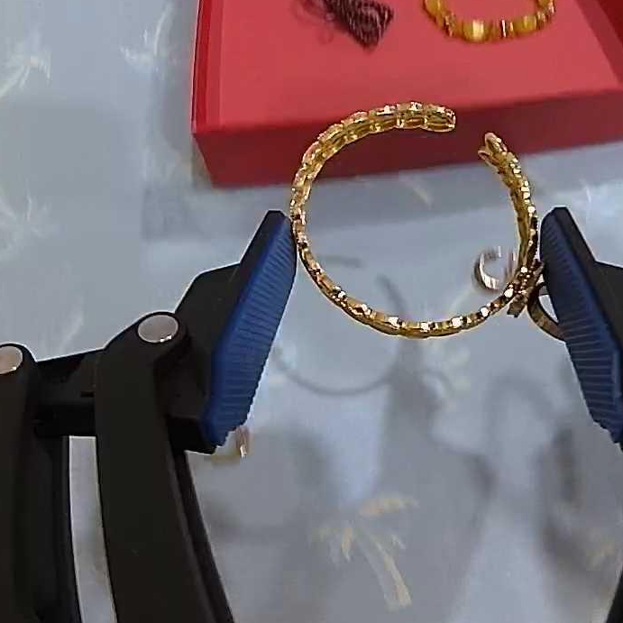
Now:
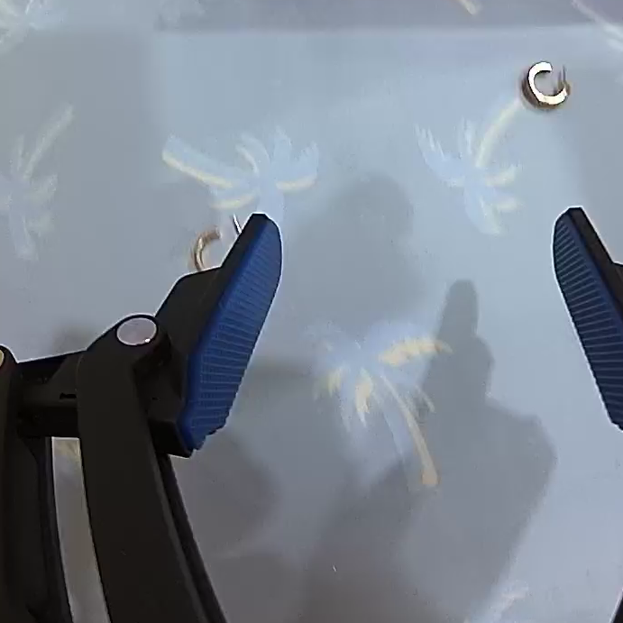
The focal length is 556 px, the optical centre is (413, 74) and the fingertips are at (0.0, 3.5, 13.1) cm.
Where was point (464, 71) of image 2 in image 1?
[420, 267]
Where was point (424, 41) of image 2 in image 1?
[383, 239]
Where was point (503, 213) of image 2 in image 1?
[458, 391]
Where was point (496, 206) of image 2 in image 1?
[452, 385]
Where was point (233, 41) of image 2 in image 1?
[213, 247]
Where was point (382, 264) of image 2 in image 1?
[357, 439]
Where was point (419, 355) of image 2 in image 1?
[390, 508]
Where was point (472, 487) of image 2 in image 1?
[440, 601]
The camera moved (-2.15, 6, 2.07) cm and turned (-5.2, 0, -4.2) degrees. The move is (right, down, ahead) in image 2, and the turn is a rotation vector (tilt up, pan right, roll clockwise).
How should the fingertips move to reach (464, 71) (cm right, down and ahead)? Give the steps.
Same point in image 1: (420, 267)
Lens distortion: small
Corrected for the turn = (420, 267) rotated by (5.2, 0, 4.2) degrees = (408, 212)
Shift in y = 212 - 71 = 141 px
Pixels from centre = 212 - 74 = 138 px
Depth = (focal length * move down - pixels from centre * move ahead) / shift = (556 * 6 - 138 * 2.07) / 141 = (3336 - 285.66) / 141 = 3050.34 / 141 = 21.6 cm
Right of the camera = (x - centre x) * depth / focal length = (464 - 413) * 21.6 / 556 = 2.0 cm
Down from the camera = (y - centre y) * depth / focal length = (71 - 74) * 21.6 / 556 = -0.1 cm
Offset = (right, down, depth) - fingertips = (2.0, -0.1, 21.6) - (0.0, 3.5, 13.1) = (2.0, -3.6, 8.5) cm
Would the fingertips close on that exact spot? no
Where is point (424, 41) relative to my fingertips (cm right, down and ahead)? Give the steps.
Same point in image 1: (383, 239)
Lens distortion: small
Corrected for the turn = (383, 239) rotated by (5.2, 0, 4.2) degrees = (374, 183)
Shift in y = 183 - 41 = 142 px
Pixels from centre = 183 - 74 = 109 px
Depth = (focal length * move down - pixels from centre * move ahead) / shift = (556 * 6 - 109 * 2.07) / 142 = (3336 - 225.63) / 142 = 3110.37 / 142 = 21.9 cm
Right of the camera = (x - centre x) * depth / focal length = (424 - 413) * 21.9 / 556 = 0.4 cm
Down from the camera = (y - centre y) * depth / focal length = (41 - 74) * 21.9 / 556 = -1.3 cm
Offset = (right, down, depth) - fingertips = (0.4, -1.3, 21.9) - (0.0, 3.5, 13.1) = (0.4, -4.8, 8.8) cm
Would the fingertips close on that exact spot? no
